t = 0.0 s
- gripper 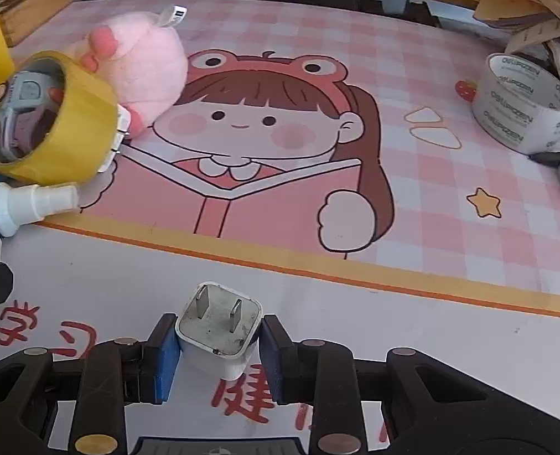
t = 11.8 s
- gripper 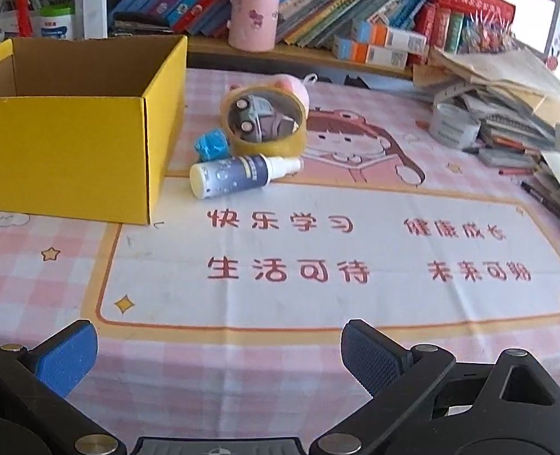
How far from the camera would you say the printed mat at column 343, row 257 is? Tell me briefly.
It's roughly 35.6 centimetres from the lens.
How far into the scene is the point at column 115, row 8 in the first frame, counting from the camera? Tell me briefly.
That's 43.9 centimetres.
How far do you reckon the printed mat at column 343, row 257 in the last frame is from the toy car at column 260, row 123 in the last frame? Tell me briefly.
roughly 16.6 centimetres
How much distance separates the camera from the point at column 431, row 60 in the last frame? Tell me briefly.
I'd say 76.3 centimetres.
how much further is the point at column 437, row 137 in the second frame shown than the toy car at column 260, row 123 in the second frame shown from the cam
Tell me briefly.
By about 18.5 centimetres.
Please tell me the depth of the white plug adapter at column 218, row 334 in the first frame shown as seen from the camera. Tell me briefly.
Close to 12.9 centimetres.
